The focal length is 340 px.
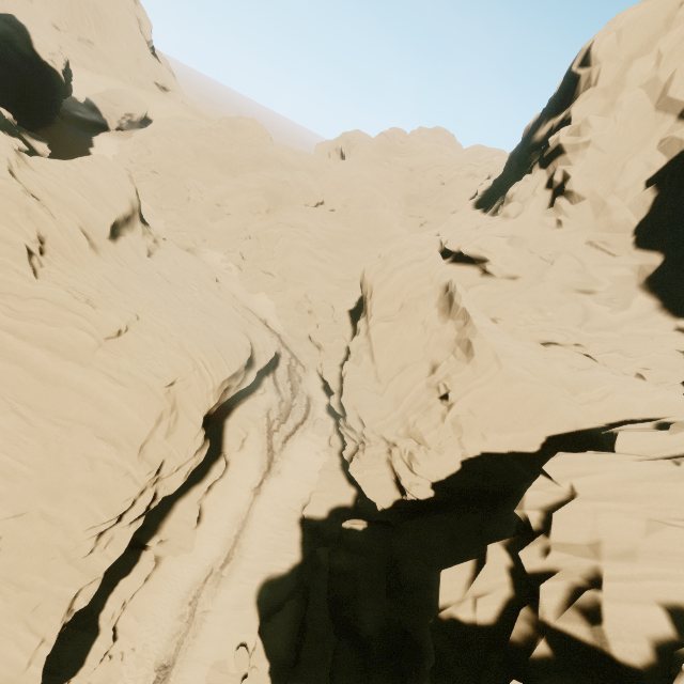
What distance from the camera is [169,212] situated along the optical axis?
159 feet

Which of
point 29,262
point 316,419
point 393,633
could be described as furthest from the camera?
point 316,419

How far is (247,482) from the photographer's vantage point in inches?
1053

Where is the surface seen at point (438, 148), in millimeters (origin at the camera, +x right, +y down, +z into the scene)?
(15033, -30150, 53156)

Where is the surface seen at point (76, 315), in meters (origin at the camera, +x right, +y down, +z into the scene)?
(-13.37, -1.32, 17.22)

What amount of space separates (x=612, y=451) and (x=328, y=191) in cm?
4877

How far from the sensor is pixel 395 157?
53.9 metres

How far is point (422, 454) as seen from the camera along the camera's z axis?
745 inches

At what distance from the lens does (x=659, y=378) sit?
2017cm

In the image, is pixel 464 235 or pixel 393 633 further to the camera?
pixel 464 235

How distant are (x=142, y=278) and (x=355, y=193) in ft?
113

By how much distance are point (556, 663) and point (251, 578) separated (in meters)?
20.7

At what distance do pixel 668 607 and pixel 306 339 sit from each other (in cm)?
3433

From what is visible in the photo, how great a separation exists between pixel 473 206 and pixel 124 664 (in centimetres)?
3876

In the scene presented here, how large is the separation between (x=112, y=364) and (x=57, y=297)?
4.25 metres

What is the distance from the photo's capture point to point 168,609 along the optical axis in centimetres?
2067

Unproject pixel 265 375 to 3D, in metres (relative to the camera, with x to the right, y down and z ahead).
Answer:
(-7.25, 3.20, 32.47)

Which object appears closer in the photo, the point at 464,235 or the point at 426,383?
the point at 426,383

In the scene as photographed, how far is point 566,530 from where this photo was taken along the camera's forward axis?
9461 mm

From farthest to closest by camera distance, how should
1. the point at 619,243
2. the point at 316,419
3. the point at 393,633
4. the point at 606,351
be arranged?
the point at 316,419 > the point at 606,351 > the point at 619,243 > the point at 393,633

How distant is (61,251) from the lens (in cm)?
2034

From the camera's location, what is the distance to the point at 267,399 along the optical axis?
31562 mm

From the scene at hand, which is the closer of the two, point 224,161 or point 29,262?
point 29,262
